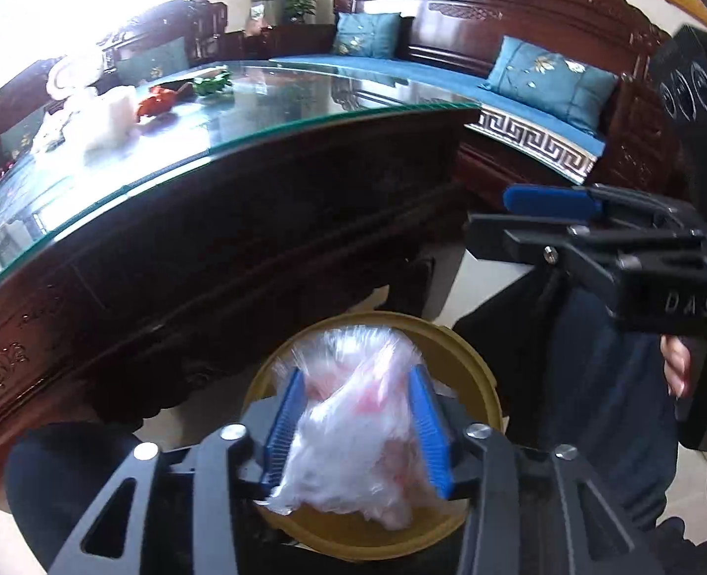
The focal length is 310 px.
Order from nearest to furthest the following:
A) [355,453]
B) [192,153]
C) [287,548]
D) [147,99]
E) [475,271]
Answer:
[355,453]
[192,153]
[287,548]
[147,99]
[475,271]

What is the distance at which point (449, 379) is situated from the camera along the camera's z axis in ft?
1.18

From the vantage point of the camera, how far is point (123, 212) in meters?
0.17

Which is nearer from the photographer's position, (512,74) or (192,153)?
(192,153)

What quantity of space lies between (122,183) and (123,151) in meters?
0.11

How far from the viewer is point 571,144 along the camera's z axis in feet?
1.74

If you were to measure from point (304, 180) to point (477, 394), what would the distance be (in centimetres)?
29.2

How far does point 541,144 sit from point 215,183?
742 mm

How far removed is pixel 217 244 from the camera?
0.26m

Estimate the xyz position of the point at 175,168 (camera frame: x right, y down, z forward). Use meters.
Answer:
(-0.128, -0.086, 0.180)

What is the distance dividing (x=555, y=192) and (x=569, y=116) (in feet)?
3.30

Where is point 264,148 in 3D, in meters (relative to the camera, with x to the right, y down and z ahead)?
(-0.069, -0.108, 0.212)

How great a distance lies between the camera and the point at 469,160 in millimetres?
786

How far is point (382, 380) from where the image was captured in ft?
0.37

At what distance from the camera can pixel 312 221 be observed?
31.5 cm

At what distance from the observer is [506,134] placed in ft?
2.16

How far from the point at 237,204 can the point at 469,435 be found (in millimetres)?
246

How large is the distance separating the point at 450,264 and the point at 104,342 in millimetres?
537

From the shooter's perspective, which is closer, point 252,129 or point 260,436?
point 260,436

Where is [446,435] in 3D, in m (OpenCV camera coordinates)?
(0.025, 0.039, 0.071)

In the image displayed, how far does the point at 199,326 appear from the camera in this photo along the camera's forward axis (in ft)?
0.94

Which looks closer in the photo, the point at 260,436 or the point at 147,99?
the point at 260,436

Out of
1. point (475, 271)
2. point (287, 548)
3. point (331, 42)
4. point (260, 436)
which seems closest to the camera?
point (260, 436)
